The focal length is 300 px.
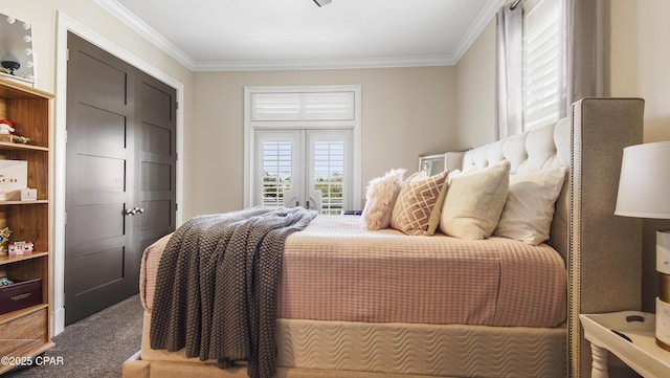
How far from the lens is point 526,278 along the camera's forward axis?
1.26m

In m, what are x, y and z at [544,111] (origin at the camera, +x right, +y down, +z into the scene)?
(1.43, -0.53, 2.08)

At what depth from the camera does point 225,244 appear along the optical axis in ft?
4.48

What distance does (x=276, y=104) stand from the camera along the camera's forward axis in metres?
4.00

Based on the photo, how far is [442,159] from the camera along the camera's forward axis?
352cm

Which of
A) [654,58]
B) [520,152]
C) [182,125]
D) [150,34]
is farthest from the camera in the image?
[182,125]

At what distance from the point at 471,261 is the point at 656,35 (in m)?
1.19

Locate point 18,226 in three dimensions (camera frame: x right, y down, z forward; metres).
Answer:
(-1.95, 0.23, 1.88)

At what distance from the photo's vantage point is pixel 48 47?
2.15m

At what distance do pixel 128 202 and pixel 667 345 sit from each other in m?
3.59

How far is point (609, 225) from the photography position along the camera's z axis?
1.15m

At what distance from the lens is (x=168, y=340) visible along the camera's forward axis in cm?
131

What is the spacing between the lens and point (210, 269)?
4.33ft

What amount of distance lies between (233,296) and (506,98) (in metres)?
2.36

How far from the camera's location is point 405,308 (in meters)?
1.29

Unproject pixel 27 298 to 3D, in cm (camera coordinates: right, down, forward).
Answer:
(-177, 63, 176)

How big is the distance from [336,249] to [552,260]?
0.91m

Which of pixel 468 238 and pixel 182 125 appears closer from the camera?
pixel 468 238

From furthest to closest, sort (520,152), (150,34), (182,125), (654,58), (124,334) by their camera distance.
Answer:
1. (182,125)
2. (150,34)
3. (124,334)
4. (520,152)
5. (654,58)

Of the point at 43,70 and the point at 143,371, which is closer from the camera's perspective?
the point at 143,371

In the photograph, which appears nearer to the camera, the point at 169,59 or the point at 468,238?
the point at 468,238

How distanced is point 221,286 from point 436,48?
137 inches

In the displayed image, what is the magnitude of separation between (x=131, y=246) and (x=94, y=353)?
125 centimetres
